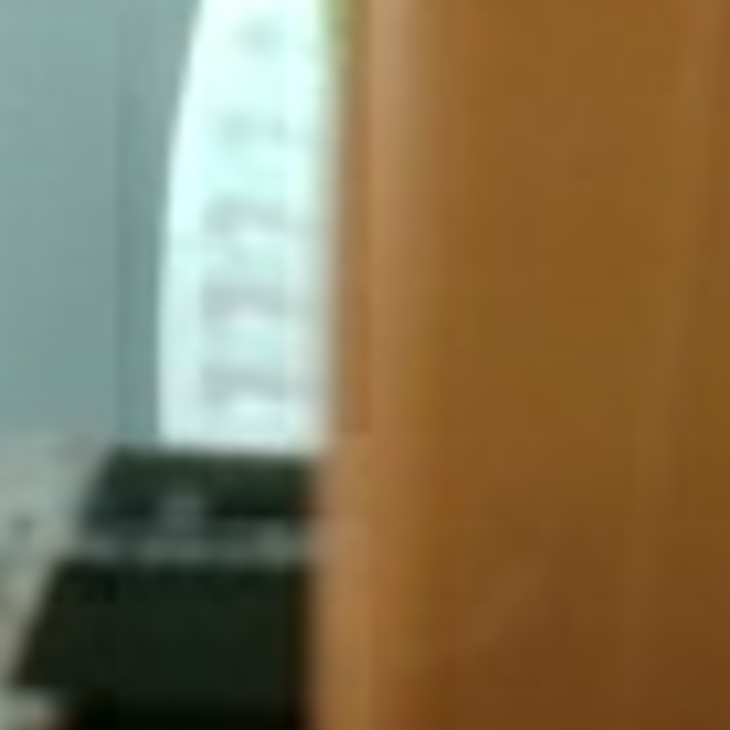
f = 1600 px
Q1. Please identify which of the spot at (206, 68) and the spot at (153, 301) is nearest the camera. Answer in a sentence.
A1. From the camera's viewpoint, the closer of the spot at (206, 68) and the spot at (153, 301) is the spot at (206, 68).

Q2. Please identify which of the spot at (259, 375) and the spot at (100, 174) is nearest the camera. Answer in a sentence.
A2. From the camera's viewpoint, the closer of the spot at (259, 375) and the spot at (100, 174) is the spot at (259, 375).

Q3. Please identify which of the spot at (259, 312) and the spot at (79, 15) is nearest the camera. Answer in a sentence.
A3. From the camera's viewpoint, the closer of the spot at (259, 312) and the spot at (79, 15) is the spot at (259, 312).

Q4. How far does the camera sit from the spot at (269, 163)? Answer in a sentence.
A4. In camera coordinates, the spot at (269, 163) has a depth of 159 mm.

